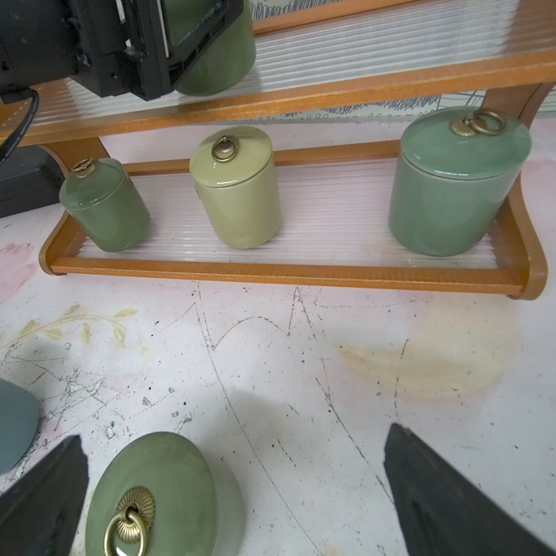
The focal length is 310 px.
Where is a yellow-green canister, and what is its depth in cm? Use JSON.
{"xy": [236, 192], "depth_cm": 27.3}
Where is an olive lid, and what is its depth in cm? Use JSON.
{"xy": [152, 496], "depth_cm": 16.1}
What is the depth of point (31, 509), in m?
0.072
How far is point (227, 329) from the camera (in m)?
0.304
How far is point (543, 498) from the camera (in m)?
0.188
